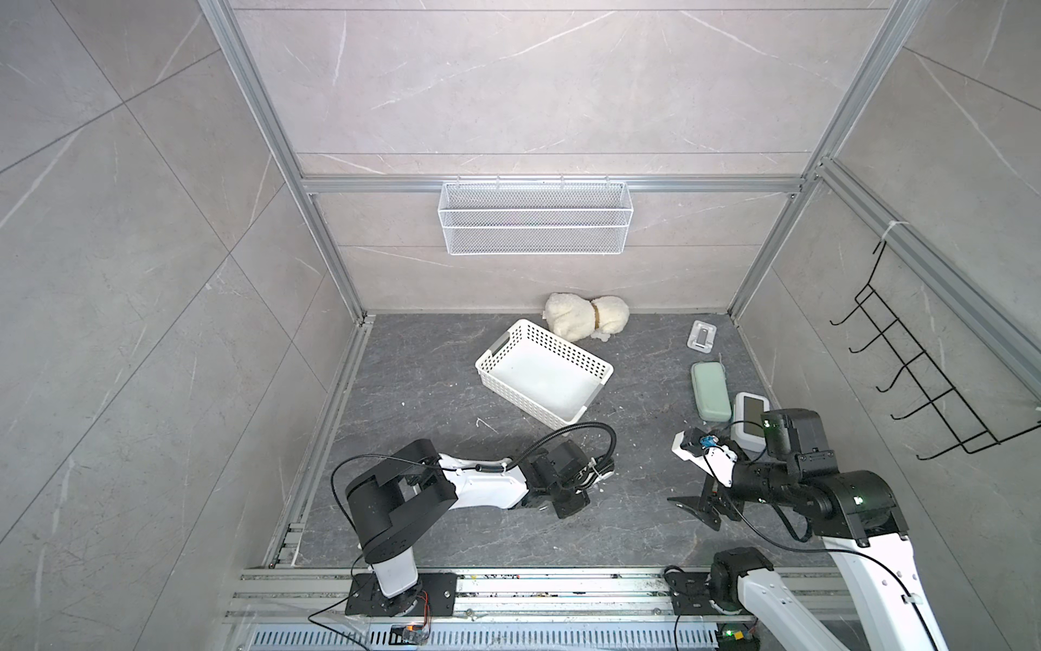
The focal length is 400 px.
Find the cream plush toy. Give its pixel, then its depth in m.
(573, 317), 1.088 m
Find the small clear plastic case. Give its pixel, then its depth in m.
(702, 333), 1.159 m
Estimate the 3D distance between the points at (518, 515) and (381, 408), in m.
0.447
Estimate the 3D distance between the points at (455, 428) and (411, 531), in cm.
51.9
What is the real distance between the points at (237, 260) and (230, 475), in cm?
40.9
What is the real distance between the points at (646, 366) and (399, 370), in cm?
68.7
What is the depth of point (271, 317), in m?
0.864
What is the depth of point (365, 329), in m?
1.225
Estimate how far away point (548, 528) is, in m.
0.832
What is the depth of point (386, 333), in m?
1.182
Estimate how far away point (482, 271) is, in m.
1.170
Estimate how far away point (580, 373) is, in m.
1.068
